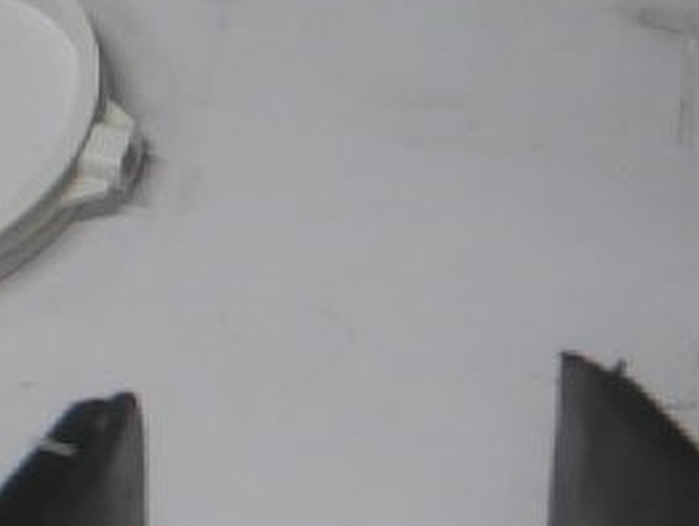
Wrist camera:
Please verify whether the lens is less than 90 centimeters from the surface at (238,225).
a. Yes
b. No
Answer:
a
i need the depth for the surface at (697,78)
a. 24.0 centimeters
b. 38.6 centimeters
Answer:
b
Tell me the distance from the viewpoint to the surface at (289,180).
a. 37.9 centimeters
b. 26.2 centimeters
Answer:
a
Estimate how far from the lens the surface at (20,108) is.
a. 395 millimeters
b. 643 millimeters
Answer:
a
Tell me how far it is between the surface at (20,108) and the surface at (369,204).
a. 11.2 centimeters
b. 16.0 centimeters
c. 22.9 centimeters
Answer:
a
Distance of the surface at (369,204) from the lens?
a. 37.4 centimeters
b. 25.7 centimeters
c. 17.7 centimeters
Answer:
a
